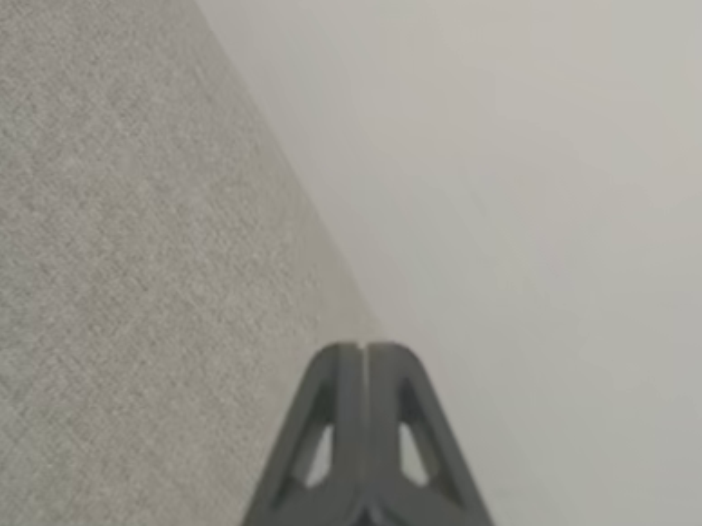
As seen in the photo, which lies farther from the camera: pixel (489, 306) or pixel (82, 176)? Pixel (489, 306).
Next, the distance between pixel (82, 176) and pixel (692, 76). 0.462m.
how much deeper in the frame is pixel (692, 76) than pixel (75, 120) 0.322m.
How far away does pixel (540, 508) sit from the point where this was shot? 0.840m.
